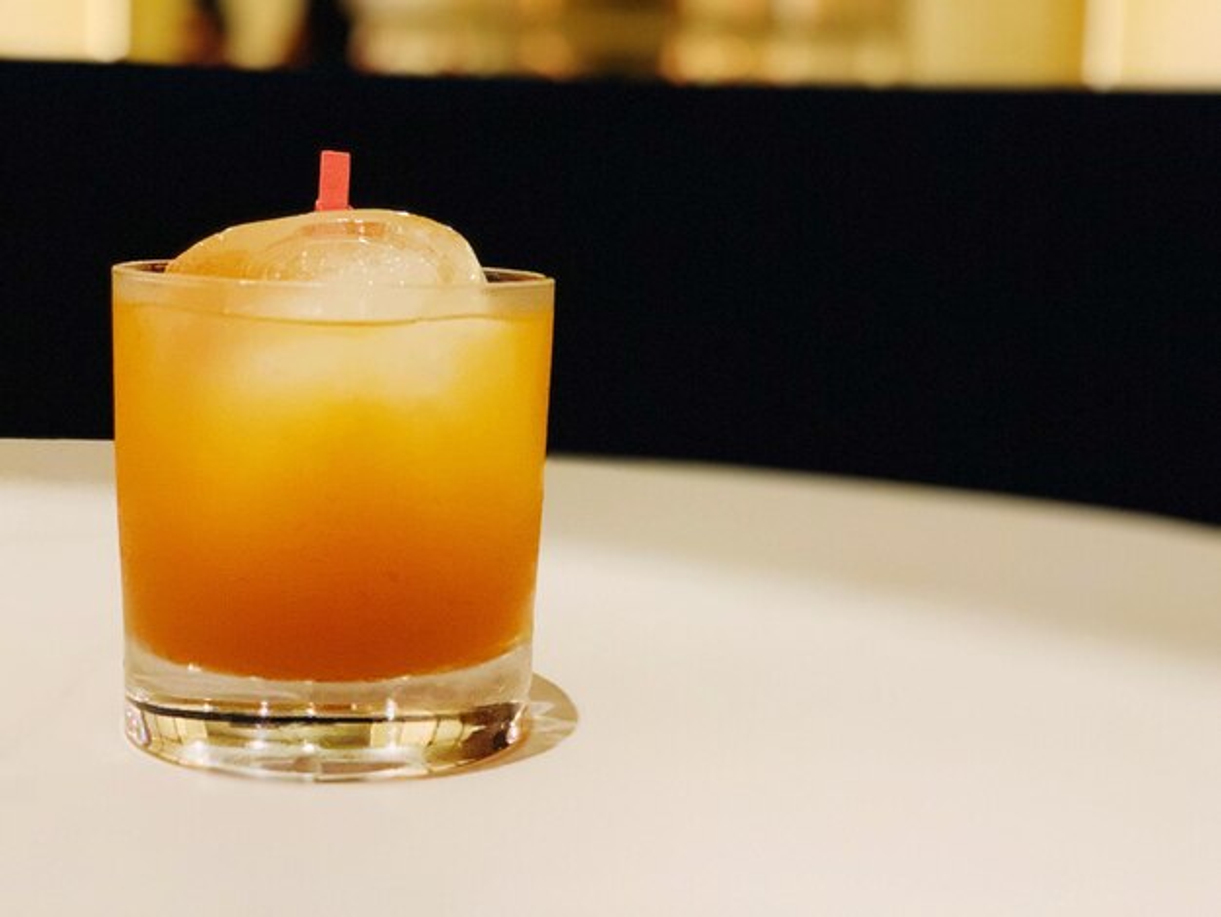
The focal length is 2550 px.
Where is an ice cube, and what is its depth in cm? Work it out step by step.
Pixel: (338, 252)
Edges: (178, 256), (474, 256)
Size in pixels = 474 - 178 = 296 px
Real size: about 5.6 cm
Depth = focal length * real size / size in pixels = 2550 * 5.6 / 296 = 48.2 cm
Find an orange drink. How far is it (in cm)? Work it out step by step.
Pixel: (328, 512)
Edges: (320, 777), (340, 215)
Size in pixels = sqrt((340 - 320)^2 + (777 - 215)^2) = 562 px
Real size: about 10.5 cm
Depth = focal length * real size / size in pixels = 2550 * 10.5 / 562 = 47.6 cm
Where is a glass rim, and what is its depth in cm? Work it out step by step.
Pixel: (162, 278)
Edges: (112, 274), (552, 285)
Size in pixels = sqrt((552 - 112)^2 + (285 - 274)^2) = 440 px
Real size: about 8.9 cm
Depth = focal length * real size / size in pixels = 2550 * 8.9 / 440 = 51.6 cm
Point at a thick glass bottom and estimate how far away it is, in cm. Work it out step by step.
Pixel: (326, 718)
Edges: (127, 718), (521, 718)
Size in pixels = 521 - 127 = 394 px
Real size: about 7.3 cm
Depth = focal length * real size / size in pixels = 2550 * 7.3 / 394 = 47.2 cm
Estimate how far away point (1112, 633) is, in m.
0.592
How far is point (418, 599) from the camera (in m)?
0.480
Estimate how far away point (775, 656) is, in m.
0.556
